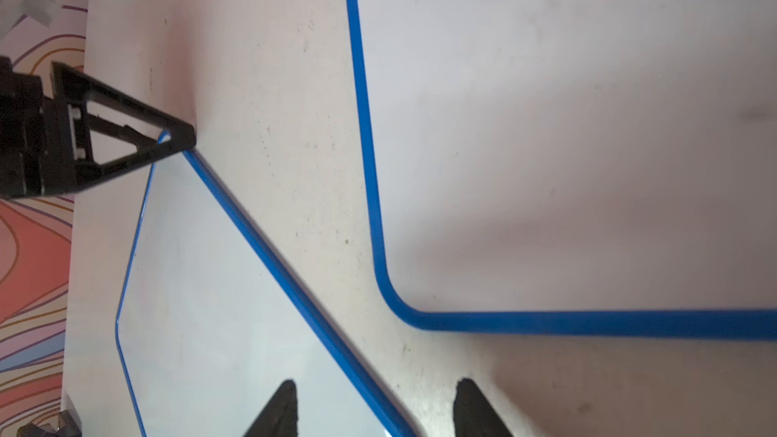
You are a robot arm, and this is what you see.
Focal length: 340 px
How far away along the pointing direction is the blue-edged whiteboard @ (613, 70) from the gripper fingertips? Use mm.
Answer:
33 millimetres
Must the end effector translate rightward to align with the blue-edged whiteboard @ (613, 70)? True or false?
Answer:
True
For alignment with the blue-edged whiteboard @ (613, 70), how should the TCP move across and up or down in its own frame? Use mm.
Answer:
Right 62 millimetres / up 78 millimetres
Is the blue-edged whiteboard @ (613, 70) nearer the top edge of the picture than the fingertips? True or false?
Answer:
True
